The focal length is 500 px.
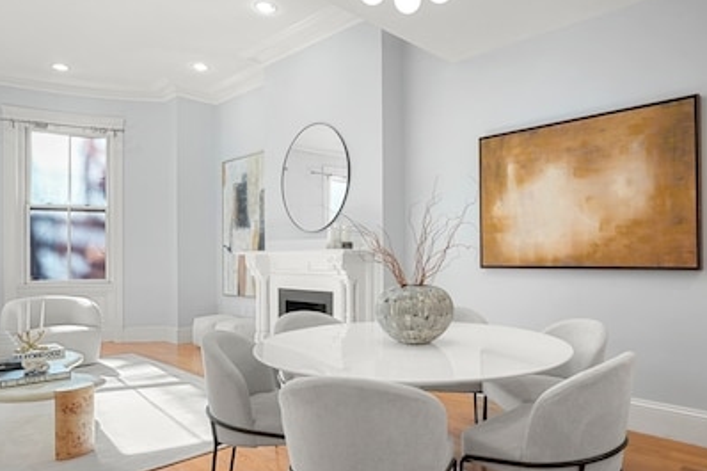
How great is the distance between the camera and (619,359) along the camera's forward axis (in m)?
1.41

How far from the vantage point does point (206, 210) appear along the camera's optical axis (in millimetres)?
6627

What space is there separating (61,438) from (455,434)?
6.84ft

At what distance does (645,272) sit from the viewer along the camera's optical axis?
2.69m

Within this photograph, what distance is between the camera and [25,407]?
373 cm

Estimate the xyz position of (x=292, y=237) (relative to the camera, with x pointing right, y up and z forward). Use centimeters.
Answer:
(-53, -2, 468)

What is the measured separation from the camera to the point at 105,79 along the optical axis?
6.27 m

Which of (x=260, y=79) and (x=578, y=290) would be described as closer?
(x=578, y=290)

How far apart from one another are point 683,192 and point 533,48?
141 cm

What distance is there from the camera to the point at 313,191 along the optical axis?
4459 millimetres

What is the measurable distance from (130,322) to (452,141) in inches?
184

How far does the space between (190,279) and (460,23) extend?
4.62 m

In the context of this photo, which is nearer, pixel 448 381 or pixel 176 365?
pixel 448 381

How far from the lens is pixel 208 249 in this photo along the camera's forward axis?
6.60 metres

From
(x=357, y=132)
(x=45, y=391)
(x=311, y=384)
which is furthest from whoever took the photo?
(x=357, y=132)

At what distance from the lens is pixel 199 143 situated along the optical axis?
6622 mm

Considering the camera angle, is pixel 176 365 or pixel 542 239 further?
pixel 176 365

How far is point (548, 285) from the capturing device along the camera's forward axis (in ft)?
10.4

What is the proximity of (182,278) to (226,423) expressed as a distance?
187 inches

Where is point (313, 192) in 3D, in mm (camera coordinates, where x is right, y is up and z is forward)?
(-320, 365, 4458)

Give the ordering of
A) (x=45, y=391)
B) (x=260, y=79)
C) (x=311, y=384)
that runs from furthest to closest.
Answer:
1. (x=260, y=79)
2. (x=45, y=391)
3. (x=311, y=384)

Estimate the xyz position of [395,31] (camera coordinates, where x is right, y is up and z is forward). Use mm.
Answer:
(293, 1328, 3302)

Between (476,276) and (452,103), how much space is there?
1333mm
